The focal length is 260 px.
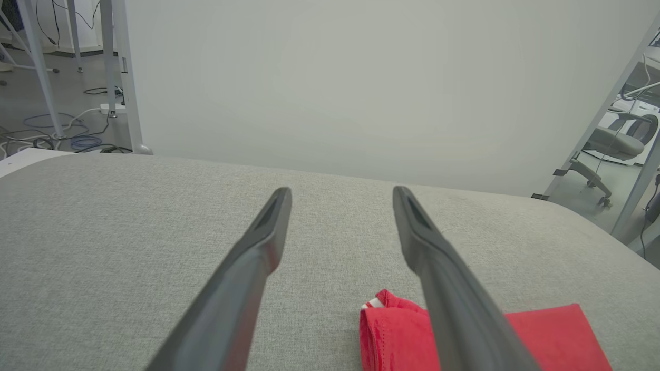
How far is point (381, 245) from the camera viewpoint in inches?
12.54

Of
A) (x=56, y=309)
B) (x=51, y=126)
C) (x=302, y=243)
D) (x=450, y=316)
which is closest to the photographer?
(x=450, y=316)

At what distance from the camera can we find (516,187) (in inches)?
30.52

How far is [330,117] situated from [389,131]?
15.9cm

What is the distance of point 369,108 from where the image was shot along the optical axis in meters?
0.632

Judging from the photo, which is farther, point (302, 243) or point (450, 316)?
point (302, 243)

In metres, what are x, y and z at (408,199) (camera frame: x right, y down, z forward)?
(0.029, 0.005, 0.095)

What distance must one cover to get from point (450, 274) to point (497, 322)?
0.57 inches

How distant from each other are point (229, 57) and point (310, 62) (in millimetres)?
181

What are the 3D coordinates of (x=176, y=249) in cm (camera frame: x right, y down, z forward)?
(-15.4, 6.4, 25.9)

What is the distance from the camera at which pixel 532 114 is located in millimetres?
651

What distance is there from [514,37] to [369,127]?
1.250ft

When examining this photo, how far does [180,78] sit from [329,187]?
1.492ft

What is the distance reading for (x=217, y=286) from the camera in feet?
0.210

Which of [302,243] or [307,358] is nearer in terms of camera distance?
[307,358]

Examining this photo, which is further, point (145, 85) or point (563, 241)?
point (145, 85)

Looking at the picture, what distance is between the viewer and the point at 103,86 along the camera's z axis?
1.591 metres

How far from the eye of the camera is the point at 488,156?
714mm

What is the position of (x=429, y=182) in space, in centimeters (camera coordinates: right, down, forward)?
(29.3, -1.1, 75.1)

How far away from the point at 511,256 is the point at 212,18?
0.692 meters

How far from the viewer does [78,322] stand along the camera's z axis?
18.7cm

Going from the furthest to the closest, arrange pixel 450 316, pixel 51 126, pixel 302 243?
pixel 51 126 > pixel 302 243 > pixel 450 316

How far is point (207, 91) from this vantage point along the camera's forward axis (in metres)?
0.601
